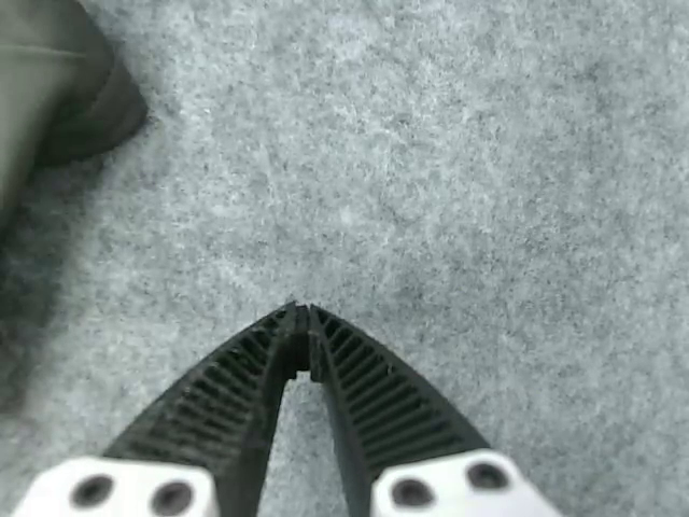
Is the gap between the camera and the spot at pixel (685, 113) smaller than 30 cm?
Yes.

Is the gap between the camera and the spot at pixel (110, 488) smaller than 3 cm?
No.

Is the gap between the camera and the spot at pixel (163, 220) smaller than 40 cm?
Yes.

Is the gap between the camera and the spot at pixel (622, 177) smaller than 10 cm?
No.

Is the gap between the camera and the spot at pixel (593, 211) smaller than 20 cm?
Yes.

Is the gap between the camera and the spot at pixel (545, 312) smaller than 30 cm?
Yes.

